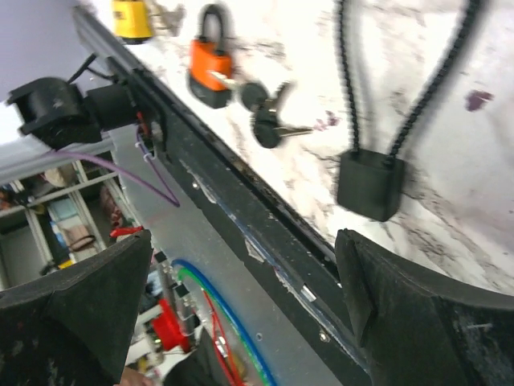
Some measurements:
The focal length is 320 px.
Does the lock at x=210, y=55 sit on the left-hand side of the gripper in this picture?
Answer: yes
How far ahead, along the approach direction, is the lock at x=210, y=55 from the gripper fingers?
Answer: around 15.4 centimeters
